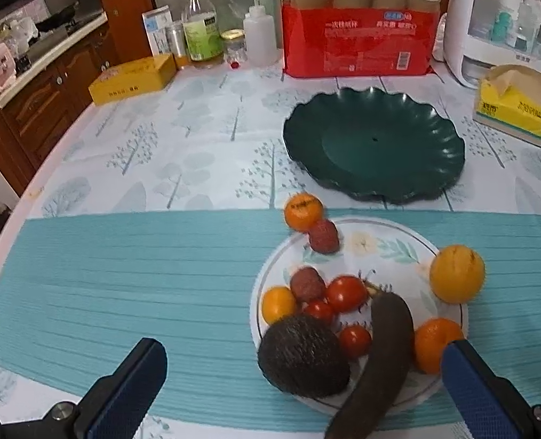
Which is closer: pixel column 198, row 205, pixel column 106, row 296? -> pixel column 106, row 296
Okay, pixel column 452, row 229 versus pixel column 30, row 221: which one's closer to the camera? -> pixel column 452, row 229
Say the depth of pixel column 515, row 153. Give it in centimeters. Just the number. -> 39.5
What's the distance between pixel column 30, row 221 and pixel column 525, row 255, in centimeters? Just the number. -> 68.0
i need the depth for pixel column 525, row 255
Give it in centimeters. Just the number. -> 28.5
How far off is pixel column 325, row 172 from whoever took this picture, in centimeters? Just the number. -> 37.1
Next, the distance between pixel column 198, row 205 and pixel column 106, row 296. Give it in centimeters. Just the number. -> 14.9
